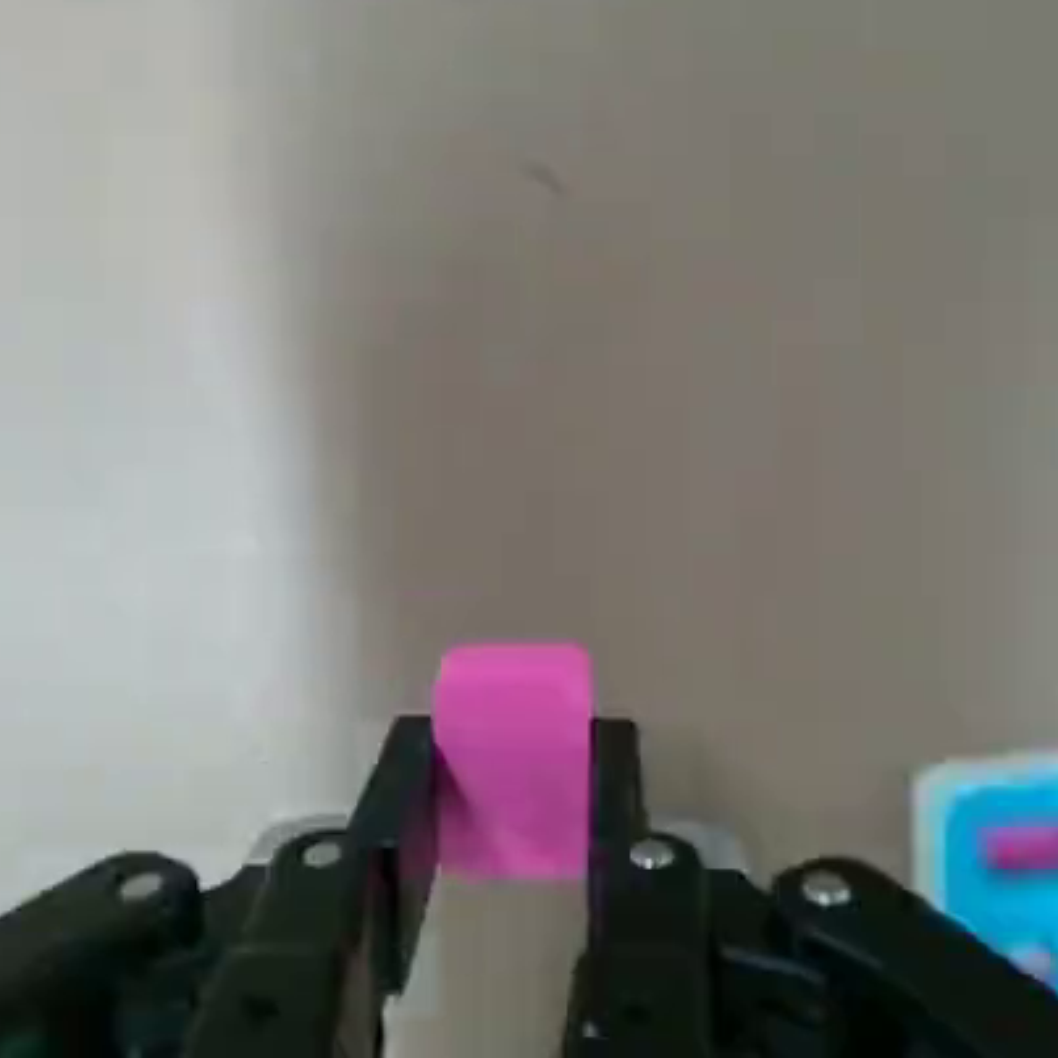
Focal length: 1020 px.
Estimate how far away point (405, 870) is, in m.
0.12
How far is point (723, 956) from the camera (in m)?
0.10
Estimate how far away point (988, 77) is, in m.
0.21
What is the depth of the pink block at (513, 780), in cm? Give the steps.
True size: about 3.3 cm
Opposite edges: (513, 647), (513, 878)
Size in the image = 878 - 647 = 231 px
Depth = focal length * true size / size in the image = 1020 * 3.3 / 231 = 14.6 cm
